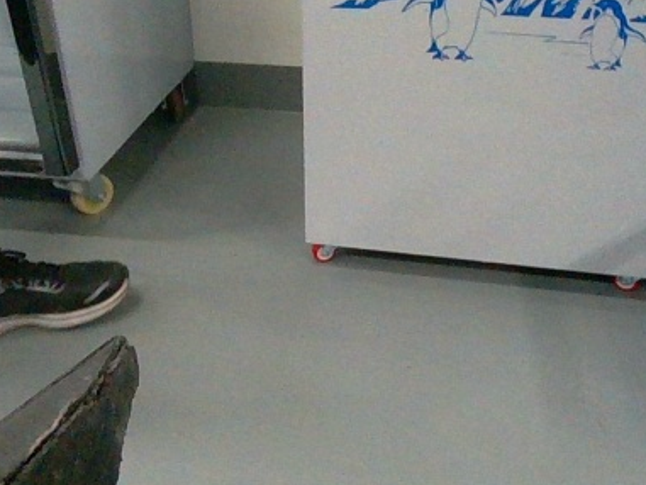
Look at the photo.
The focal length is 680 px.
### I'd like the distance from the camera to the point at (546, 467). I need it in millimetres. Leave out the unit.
729

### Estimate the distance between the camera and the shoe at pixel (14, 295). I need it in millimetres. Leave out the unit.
927

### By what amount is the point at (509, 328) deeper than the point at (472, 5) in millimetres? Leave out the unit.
138

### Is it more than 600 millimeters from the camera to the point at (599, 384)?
Yep

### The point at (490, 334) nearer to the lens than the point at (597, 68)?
Nope

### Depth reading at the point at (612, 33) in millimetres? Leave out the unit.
740

